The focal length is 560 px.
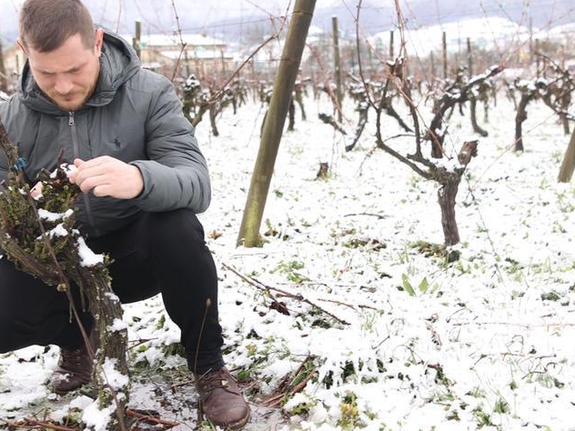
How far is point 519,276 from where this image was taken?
114 inches

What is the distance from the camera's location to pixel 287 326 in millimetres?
2401

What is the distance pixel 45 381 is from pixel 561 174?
16.0 ft

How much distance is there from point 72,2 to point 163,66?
201 inches

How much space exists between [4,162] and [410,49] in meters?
3.05

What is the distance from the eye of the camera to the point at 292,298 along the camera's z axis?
263cm

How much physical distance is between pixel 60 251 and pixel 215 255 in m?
1.91

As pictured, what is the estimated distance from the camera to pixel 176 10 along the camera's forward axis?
3.61 metres

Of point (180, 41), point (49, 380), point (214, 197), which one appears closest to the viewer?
point (49, 380)

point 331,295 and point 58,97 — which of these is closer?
point 58,97

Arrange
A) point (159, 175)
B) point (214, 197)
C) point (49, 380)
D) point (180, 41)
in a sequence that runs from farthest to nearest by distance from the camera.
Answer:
point (214, 197) > point (180, 41) > point (49, 380) > point (159, 175)

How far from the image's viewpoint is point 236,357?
2.24 m

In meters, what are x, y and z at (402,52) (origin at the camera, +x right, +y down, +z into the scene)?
(0.65, -0.91, 3.19)

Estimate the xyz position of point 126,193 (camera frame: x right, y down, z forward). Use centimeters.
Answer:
(-43, -6, 156)

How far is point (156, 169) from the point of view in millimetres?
1677

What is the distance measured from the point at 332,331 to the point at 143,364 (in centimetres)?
77

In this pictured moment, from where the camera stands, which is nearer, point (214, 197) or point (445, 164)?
point (445, 164)

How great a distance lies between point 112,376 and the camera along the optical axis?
153 cm

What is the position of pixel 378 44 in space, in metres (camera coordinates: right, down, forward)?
(0.79, -1.48, 4.93)

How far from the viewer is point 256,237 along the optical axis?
11.6 feet

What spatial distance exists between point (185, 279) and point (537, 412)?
3.90ft

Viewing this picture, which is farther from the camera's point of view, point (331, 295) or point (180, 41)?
point (180, 41)

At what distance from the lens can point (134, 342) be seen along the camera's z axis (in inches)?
95.1
